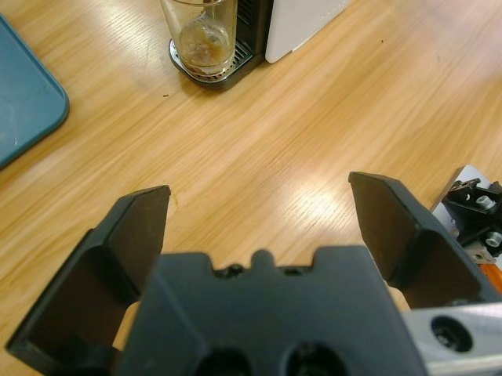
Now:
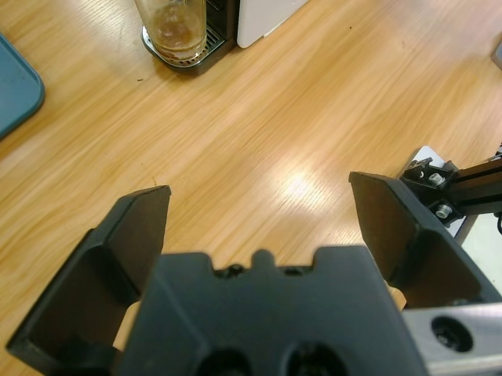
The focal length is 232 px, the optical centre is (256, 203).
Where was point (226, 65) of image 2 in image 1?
[252, 80]
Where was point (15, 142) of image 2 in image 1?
[36, 157]
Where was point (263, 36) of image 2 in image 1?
[291, 51]
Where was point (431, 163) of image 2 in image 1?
[478, 184]
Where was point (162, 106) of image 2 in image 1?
[187, 122]
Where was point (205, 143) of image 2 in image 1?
[229, 160]
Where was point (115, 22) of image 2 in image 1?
[143, 38]
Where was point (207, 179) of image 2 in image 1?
[230, 198]
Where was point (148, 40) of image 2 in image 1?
[176, 55]
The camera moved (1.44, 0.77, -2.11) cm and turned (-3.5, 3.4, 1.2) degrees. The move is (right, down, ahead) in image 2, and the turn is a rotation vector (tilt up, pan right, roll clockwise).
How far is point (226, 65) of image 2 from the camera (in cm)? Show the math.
Same point in image 1: (252, 80)
Lens distortion: small
With the camera's turn undone = (252, 80) rotated by (3.5, -3.4, -1.2) degrees = (235, 61)
Shift in x = 235 - 226 = 9 px, too small to triangulate
Depth: about 30.9 cm
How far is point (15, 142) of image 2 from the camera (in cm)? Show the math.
Same point in image 1: (36, 157)
Lens distortion: too large to triangulate
Depth: about 25.3 cm
